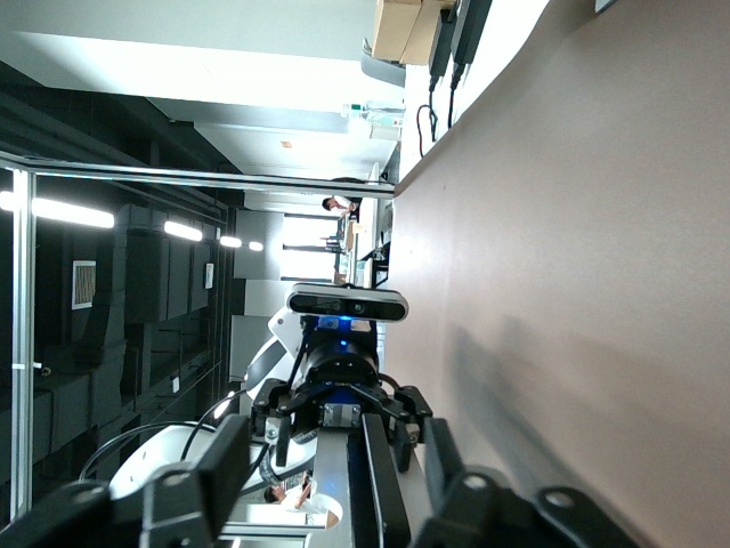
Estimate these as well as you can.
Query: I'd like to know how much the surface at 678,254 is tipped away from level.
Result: 0 degrees
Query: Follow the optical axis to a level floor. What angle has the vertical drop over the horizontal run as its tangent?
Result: 4 degrees
